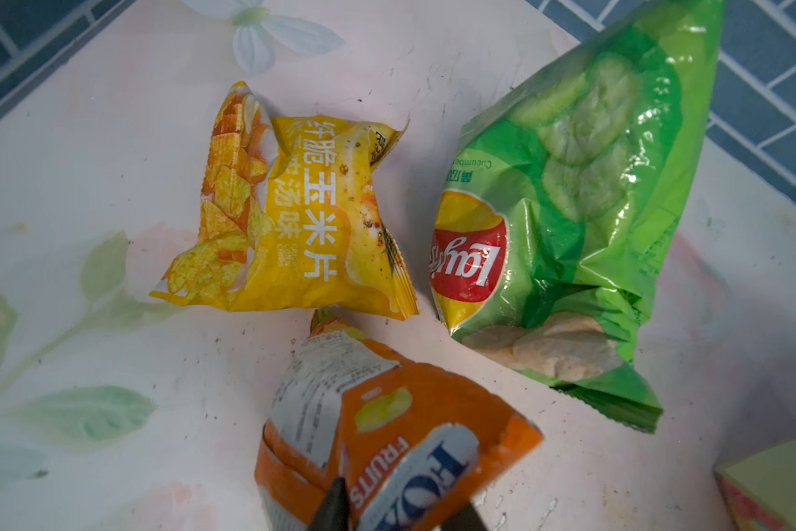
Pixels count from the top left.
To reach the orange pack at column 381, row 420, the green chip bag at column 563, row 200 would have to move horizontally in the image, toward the left.
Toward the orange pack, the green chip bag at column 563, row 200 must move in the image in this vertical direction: down.
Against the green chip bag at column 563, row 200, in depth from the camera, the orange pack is closer.
